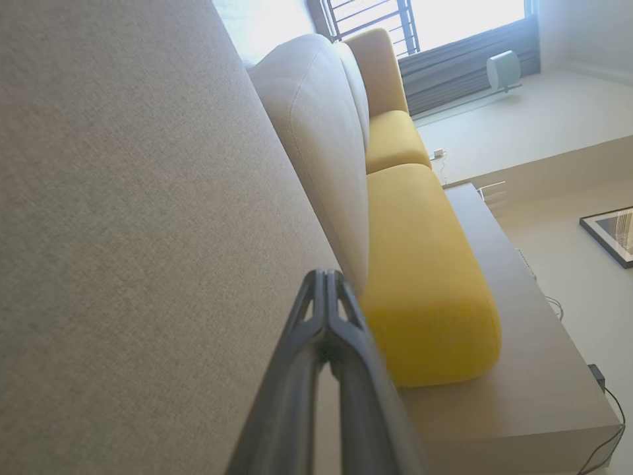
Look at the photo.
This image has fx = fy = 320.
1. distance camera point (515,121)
roughly 2.46 metres
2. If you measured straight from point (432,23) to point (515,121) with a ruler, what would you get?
roughly 1.63 metres
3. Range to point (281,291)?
roughly 0.30 metres
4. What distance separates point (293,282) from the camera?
roughly 0.32 metres
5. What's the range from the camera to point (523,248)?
roughly 1.70 metres
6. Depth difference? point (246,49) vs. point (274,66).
roughly 0.47 metres
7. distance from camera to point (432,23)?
roughly 3.35 metres
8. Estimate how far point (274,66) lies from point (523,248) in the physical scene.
roughly 1.55 metres
